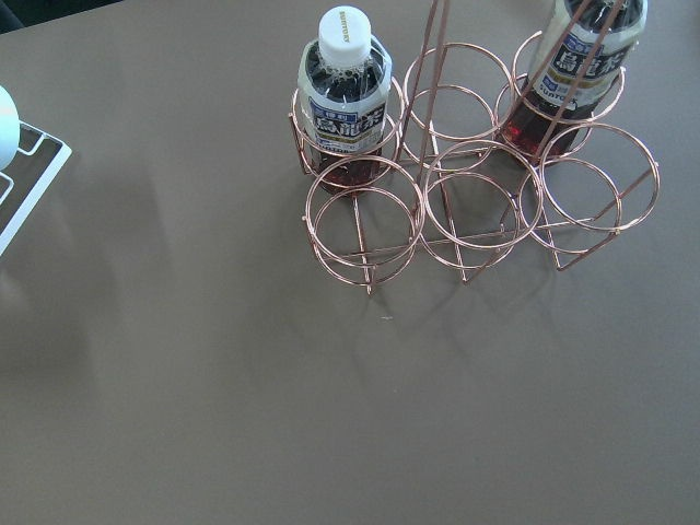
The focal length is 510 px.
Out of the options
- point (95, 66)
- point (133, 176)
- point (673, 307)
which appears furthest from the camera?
point (95, 66)

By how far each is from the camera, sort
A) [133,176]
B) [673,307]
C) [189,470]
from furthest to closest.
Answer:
1. [133,176]
2. [673,307]
3. [189,470]

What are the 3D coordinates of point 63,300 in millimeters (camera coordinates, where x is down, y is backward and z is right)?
(32, -468, -264)

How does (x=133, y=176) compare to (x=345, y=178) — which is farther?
(x=133, y=176)

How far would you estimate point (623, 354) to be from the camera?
17.69 inches

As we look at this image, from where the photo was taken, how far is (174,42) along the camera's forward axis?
539 millimetres

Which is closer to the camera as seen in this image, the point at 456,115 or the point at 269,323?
the point at 269,323

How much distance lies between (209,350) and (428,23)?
14.76 inches

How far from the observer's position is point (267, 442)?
434mm

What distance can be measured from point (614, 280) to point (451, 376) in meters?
0.176

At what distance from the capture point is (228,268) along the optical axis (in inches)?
18.68

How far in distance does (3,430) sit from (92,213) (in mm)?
206

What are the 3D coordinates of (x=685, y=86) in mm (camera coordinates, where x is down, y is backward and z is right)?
(-183, -519, 344)

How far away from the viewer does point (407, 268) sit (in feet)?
1.553

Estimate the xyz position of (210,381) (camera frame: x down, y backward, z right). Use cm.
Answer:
(10.2, -44.8, -12.3)

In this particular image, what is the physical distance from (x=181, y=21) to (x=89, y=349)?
35.4 centimetres

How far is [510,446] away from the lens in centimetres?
43.1

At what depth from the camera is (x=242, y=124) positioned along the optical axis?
513 millimetres

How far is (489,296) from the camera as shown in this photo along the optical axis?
1.525ft

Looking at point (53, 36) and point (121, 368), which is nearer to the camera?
point (121, 368)

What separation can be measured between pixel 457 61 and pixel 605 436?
15.19 inches

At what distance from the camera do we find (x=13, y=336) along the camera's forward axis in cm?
46.0

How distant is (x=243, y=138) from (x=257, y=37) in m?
0.119
